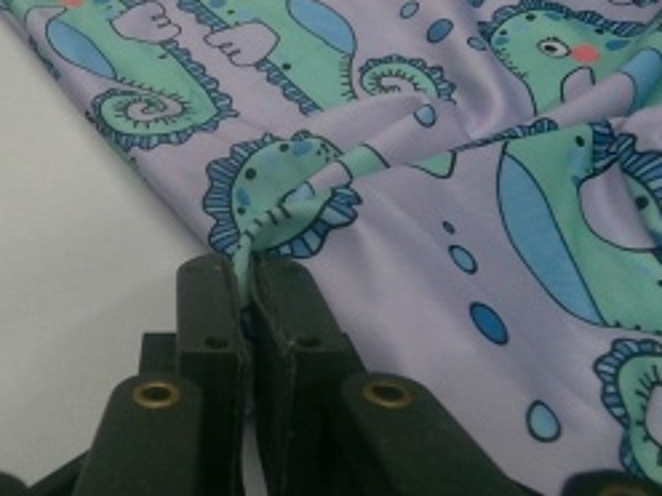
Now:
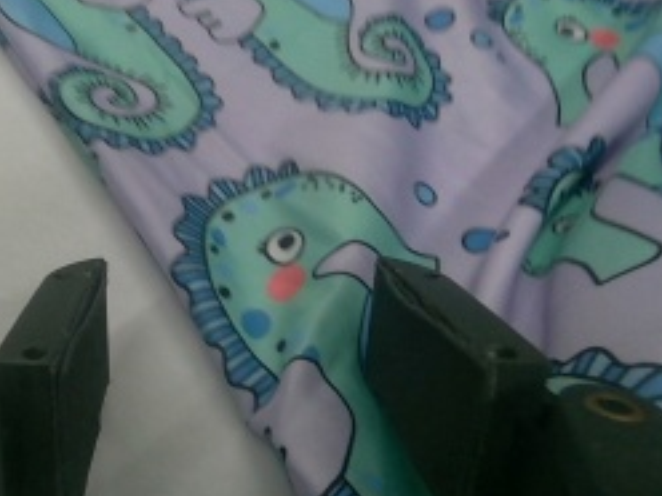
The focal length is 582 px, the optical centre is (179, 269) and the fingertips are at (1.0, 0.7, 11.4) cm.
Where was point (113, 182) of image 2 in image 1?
[151, 177]
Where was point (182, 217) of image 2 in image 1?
[209, 191]
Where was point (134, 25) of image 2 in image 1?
[166, 54]
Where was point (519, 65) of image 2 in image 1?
[501, 77]
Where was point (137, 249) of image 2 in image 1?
[181, 230]
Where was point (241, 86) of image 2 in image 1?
[255, 99]
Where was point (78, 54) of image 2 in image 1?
[117, 80]
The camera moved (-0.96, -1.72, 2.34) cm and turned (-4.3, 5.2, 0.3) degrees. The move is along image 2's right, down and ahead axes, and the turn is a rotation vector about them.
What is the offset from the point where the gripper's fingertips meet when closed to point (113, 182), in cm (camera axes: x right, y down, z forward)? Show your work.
Same point in image 1: (151, 177)
Lens distortion: small
Corrected for the turn = (151, 177) rotated by (4.3, -5.2, -0.3) degrees = (96, 131)
Disparity in y = 131 - 182 = -51 px
Pixels from centre = 131 - 269 = -138 px
Depth = (focal length · move down - pixels from centre · move ahead) / disparity = (582 · (-1.72) - (-138) · 2.34) / (-51) = (-1001.04 - (-322.92)) / (-51) = -678.12 / (-51) = 13.3 cm
Right of the camera = (x - centre x) · depth / focal length = (113 - 179) · 13.3 / 582 = -1.5 cm
Down from the camera = (y - centre y) · depth / focal length = (182 - 269) · 13.3 / 582 = -2.0 cm
Offset = (right, down, depth) - fingertips = (-1.5, -2.0, 13.3) - (1.0, 0.7, 11.4) = (-2.5, -2.7, 1.9) cm
If I closed now, would that point be between the fingertips? no
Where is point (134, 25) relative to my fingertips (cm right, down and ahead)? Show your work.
Same point in image 1: (166, 54)
Lens distortion: small
Corrected for the turn = (166, 54) rotated by (4.3, -5.2, -0.3) degrees = (110, 1)
Disparity in x = 110 - 134 = -24 px
Pixels from centre = 110 - 179 = -69 px
Depth = (focal length · move right - pixels from centre · move ahead) / disparity = (582 · (-0.96) - (-69) · 2.34) / (-24) = (-558.72 - (-161.46)) / (-24) = -397.26 / (-24) = 16.6 cm
Right of the camera = (x - centre x) · depth / focal length = (134 - 179) · 16.6 / 582 = -1.3 cm
Down from the camera = (y - centre y) · depth / focal length = (25 - 269) · 16.6 / 582 = -7.0 cm
Offset = (right, down, depth) - fingertips = (-1.3, -7.0, 16.6) - (1.0, 0.7, 11.4) = (-2.3, -7.7, 5.2) cm
If I closed now, would that point be between the fingertips? no
